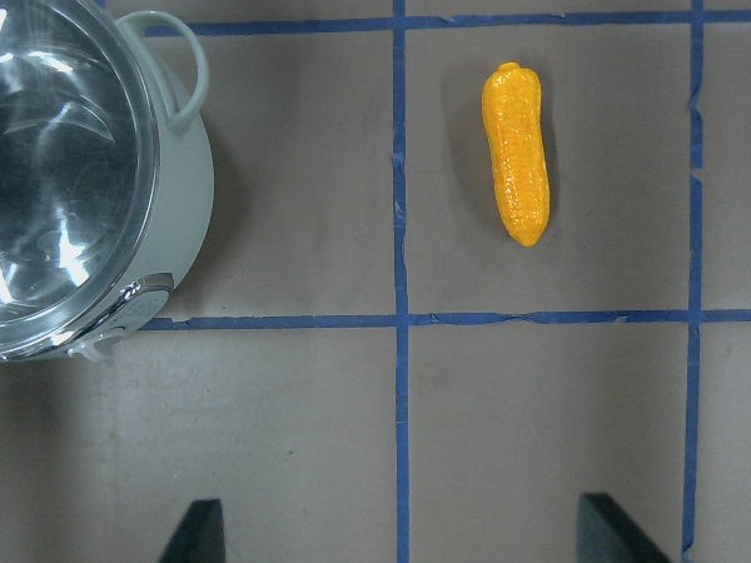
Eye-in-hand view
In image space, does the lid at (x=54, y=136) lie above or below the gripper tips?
above
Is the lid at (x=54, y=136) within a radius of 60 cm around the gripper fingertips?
yes
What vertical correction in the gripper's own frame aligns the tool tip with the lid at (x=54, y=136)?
up by 14.6 cm
